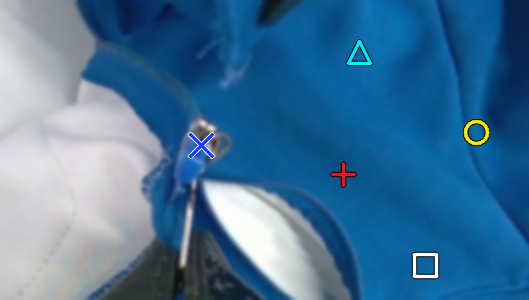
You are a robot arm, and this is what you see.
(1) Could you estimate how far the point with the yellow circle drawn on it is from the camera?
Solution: The depth is 324 mm.
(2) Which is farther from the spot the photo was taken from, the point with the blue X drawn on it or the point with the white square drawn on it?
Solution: I'd go with the point with the white square drawn on it.
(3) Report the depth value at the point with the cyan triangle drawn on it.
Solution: Around 307 mm.
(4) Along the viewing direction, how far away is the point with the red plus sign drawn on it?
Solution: About 291 mm.
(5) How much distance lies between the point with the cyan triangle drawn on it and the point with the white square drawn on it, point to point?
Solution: That's roughly 136 mm.
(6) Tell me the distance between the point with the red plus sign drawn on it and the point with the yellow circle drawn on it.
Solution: Roughly 96 mm.
